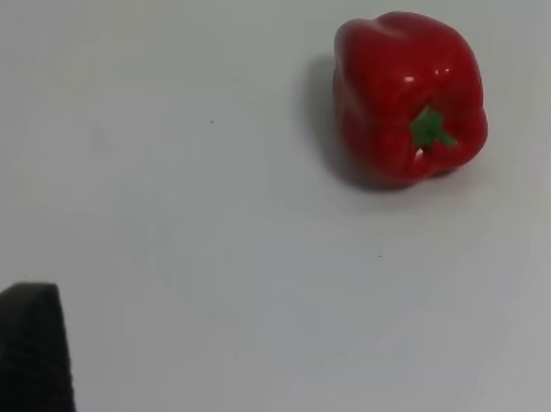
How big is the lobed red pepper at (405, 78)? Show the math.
Actual size ≈ 8.6 cm
Edges: (396, 12), (419, 178)
Size in pixels = √((419 − 396)² + (178 − 12)²) = 168 px
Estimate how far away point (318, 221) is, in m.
0.440
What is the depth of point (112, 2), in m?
0.526
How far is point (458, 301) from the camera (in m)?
0.415
